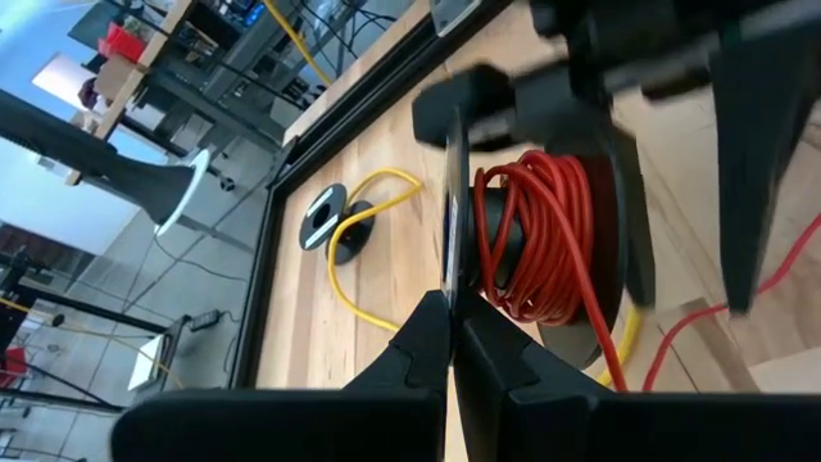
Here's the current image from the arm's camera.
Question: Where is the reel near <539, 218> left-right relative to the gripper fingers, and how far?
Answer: 21 mm to the right

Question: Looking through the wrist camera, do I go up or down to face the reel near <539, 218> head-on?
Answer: up

